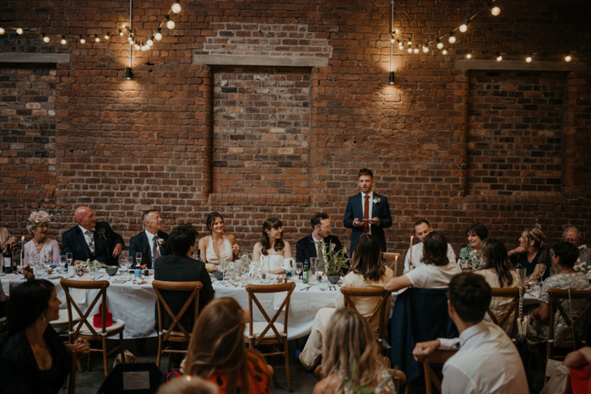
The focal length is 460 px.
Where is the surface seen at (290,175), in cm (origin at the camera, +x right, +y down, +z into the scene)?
(-6, -29, 641)

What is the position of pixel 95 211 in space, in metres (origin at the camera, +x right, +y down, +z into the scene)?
(-2.73, 0.20, 6.29)

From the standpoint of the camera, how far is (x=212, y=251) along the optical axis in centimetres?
541

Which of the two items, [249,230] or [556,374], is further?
[249,230]

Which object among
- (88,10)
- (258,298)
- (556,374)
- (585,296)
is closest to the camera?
(556,374)

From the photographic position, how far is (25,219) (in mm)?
6316

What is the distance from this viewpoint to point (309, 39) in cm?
622

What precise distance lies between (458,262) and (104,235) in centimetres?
411

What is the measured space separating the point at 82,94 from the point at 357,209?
398 cm

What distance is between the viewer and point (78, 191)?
628 centimetres

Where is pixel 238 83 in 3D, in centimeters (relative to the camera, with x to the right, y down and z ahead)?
(-79, -158, 636)

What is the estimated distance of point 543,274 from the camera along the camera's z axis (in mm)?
4715

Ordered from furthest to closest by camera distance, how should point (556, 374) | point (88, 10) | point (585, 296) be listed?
point (88, 10), point (585, 296), point (556, 374)

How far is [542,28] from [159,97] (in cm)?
531

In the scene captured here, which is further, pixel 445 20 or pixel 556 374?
pixel 445 20

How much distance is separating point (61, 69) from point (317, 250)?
14.0 feet

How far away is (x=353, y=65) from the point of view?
6.22 metres

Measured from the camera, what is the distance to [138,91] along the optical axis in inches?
244

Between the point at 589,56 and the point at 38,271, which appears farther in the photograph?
the point at 589,56

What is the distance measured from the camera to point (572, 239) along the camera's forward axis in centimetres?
532

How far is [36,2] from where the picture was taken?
6.17 meters

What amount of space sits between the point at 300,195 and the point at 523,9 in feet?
13.0

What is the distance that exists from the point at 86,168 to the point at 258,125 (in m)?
2.42
